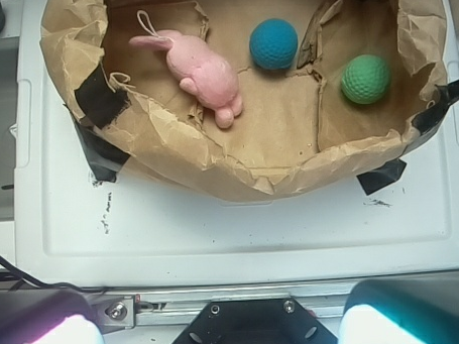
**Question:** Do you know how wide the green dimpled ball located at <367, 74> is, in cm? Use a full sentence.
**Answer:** Side to side, the width of the green dimpled ball located at <367, 74> is about 3.7 centimetres.

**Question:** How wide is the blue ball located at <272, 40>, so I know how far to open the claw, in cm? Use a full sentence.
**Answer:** Width-wise, the blue ball located at <272, 40> comes in at 3.9 centimetres.

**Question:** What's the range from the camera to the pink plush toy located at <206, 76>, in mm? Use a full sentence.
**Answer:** The camera sees the pink plush toy located at <206, 76> at a depth of 261 millimetres.

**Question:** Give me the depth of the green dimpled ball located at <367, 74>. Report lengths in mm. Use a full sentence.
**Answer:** The camera is separated from the green dimpled ball located at <367, 74> by 262 millimetres.

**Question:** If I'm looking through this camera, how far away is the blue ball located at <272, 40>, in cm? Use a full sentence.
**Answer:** From where the picture was taken, the blue ball located at <272, 40> is about 27.1 centimetres away.

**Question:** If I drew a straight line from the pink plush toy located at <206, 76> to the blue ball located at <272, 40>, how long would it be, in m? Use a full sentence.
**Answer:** The real-world distance between the pink plush toy located at <206, 76> and the blue ball located at <272, 40> is approximately 0.065 metres.

